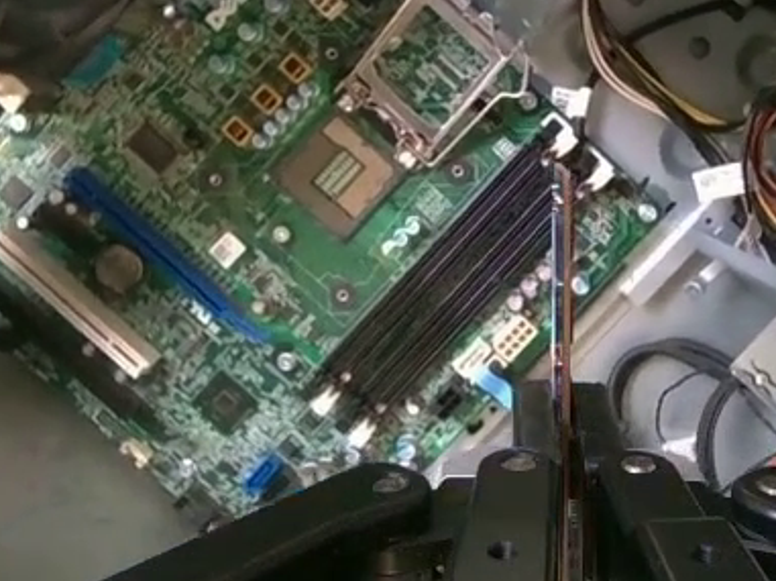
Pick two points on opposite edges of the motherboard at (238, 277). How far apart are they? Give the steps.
Physical size ≈ 24.8 cm
Edge pixels: (104, 432), (470, 11)
Size in the image = √((470 - 104)² + (432 - 11)²) = 558 px
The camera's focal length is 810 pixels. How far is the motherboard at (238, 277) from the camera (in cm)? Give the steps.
Depth = focal length · physical size / size in the image = 810 · 24.8 / 558 = 36.0 cm
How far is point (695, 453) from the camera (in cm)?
35.1
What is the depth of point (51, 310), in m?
0.351
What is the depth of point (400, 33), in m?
0.336
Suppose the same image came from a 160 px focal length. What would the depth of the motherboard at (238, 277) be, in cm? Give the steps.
Depth = focal length · physical size / size in the image = 160 · 24.8 / 558 = 7.1 cm
